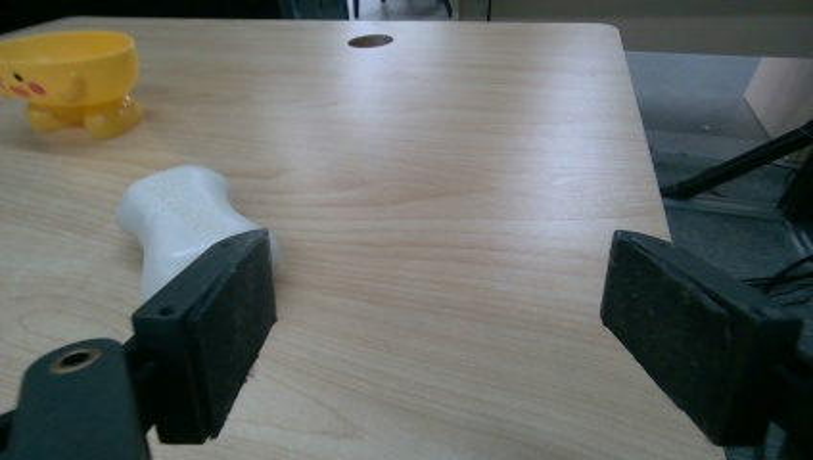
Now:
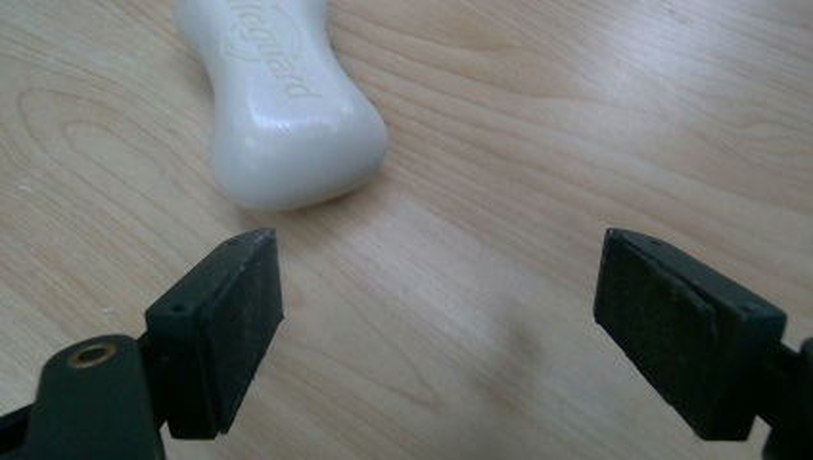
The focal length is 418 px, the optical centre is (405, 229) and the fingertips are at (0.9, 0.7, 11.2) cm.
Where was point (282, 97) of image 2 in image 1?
[192, 233]
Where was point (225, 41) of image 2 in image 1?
[150, 214]
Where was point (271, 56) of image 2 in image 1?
[183, 214]
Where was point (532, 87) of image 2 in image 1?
[392, 199]
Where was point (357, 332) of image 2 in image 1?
[276, 396]
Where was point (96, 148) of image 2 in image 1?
[48, 326]
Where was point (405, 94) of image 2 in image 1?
[299, 228]
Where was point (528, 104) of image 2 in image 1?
[390, 210]
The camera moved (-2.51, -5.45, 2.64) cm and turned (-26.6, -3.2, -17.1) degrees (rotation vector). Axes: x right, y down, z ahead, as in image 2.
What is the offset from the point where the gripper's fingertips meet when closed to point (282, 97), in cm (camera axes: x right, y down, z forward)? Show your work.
Same point in image 1: (192, 233)
Lens distortion: small
Without the rotation = (192, 233) rotated by (26.6, 3.2, 17.1) degrees = (232, -41)
Shift in y = -41 - 97 = -138 px
Pixels from centre = -41 - 229 = -270 px
Depth = (focal length * move down - pixels from centre * move ahead) / shift = (418 * (-5.45) - (-270) * 2.64) / (-138) = (-2278.1 - (-712.8)) / (-138) = -1565.3 / (-138) = 11.3 cm
Right of the camera = (x - centre x) * depth / focal length = (282 - 405) * 11.3 / 418 = -3.3 cm
Down from the camera = (y - centre y) * depth / focal length = (97 - 229) * 11.3 / 418 = -3.6 cm
From the fingertips = (right, down, depth) - fingertips = (-3.3, -3.6, 11.3) - (0.9, 0.7, 11.2) = (-4.2, -4.3, 0.1) cm
Would the fingertips close on that exact spot? no
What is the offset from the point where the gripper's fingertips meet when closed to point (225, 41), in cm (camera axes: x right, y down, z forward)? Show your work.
Same point in image 1: (150, 214)
Lens distortion: small
Without the rotation = (150, 214) rotated by (26.6, 3.2, 17.1) degrees = (187, -81)
Shift in y = -81 - 41 = -122 px
Pixels from centre = -81 - 229 = -310 px
Depth = (focal length * move down - pixels from centre * move ahead) / shift = (418 * (-5.45) - (-310) * 2.64) / (-122) = (-2278.1 - (-818.4)) / (-122) = -1459.7 / (-122) = 12.0 cm
Right of the camera = (x - centre x) * depth / focal length = (225 - 405) * 12.0 / 418 = -5.2 cm
Down from the camera = (y - centre y) * depth / focal length = (41 - 229) * 12.0 / 418 = -5.4 cm
From the fingertips = (right, down, depth) - fingertips = (-5.2, -5.4, 12.0) - (0.9, 0.7, 11.2) = (-6.1, -6.1, 0.8) cm
Would the fingertips close on that exact spot? no
